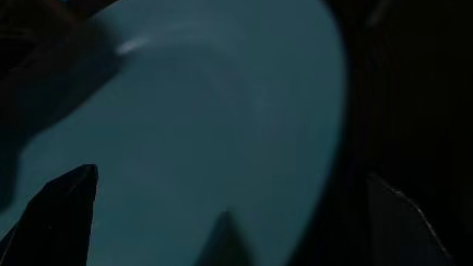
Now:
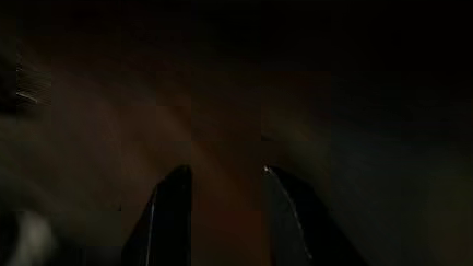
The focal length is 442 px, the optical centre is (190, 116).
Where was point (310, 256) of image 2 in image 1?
on the gripper
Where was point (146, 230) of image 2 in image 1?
on the gripper
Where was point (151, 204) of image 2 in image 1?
on the gripper
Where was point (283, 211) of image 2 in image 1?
on the gripper
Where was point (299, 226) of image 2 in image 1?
on the gripper
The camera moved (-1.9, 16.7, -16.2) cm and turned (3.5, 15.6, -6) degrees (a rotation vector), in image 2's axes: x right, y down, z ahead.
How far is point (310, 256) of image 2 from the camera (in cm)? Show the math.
In image 1: it moves with the camera, so can't triangulate
Depth ≈ 7.7 cm
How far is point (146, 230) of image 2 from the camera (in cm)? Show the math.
In image 1: it moves with the camera, so can't triangulate
Depth ≈ 8.3 cm
